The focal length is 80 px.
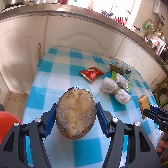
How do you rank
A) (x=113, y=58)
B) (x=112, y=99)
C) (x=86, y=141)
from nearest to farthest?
1. (x=86, y=141)
2. (x=112, y=99)
3. (x=113, y=58)

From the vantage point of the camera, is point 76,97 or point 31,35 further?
point 31,35

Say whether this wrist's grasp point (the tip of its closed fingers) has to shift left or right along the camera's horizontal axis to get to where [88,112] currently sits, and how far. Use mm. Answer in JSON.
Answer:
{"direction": "right", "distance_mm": 19}

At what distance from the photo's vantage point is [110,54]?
0.435 meters

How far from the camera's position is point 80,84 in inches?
8.53

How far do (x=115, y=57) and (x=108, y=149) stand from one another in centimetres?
47.3

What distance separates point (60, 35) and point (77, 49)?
11.3cm

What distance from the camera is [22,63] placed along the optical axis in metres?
0.374

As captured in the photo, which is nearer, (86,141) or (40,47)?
(86,141)

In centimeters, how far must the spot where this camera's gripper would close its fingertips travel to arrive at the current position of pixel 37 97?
9.0

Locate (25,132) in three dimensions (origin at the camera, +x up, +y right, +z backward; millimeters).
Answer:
(-51, -60, -54)

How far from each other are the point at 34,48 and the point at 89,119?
0.424 metres

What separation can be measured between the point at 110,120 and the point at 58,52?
12.40 inches

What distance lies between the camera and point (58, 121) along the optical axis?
91 millimetres

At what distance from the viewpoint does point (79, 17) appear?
260mm

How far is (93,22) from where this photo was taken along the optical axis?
285 millimetres

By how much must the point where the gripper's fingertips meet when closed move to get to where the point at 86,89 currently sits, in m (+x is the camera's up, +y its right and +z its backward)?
(0.020, 0.020, -0.082)

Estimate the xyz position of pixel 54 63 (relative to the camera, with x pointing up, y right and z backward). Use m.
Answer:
(0.070, -0.097, -0.246)

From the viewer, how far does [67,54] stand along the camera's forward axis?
311 millimetres

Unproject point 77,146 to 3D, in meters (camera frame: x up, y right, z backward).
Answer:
(-0.111, -0.009, -0.110)

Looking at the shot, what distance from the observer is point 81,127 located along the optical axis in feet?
0.287

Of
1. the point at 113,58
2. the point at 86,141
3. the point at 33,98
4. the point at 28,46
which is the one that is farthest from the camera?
the point at 113,58

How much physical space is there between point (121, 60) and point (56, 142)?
21.22 inches

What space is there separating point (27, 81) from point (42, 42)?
350 millimetres

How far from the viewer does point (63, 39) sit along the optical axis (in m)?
0.334

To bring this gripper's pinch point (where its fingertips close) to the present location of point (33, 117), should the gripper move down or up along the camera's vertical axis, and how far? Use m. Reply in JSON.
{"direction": "down", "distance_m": 0.028}

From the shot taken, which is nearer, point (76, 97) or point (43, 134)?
point (43, 134)
